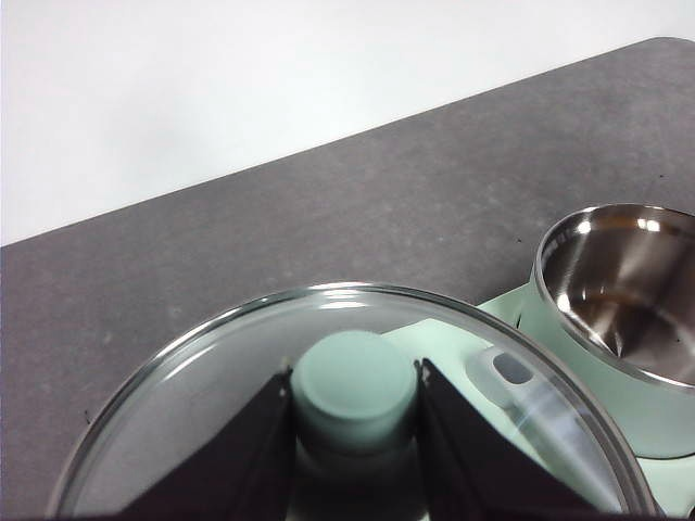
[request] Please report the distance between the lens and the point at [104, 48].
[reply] about 51.3 centimeters
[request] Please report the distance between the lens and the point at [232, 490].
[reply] about 7.2 centimeters
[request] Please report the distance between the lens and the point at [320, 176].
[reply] about 65.7 centimeters
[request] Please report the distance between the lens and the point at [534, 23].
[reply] about 74.6 centimeters
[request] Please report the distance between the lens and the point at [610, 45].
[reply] about 84.8 centimeters
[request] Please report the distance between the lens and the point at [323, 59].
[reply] about 62.9 centimeters
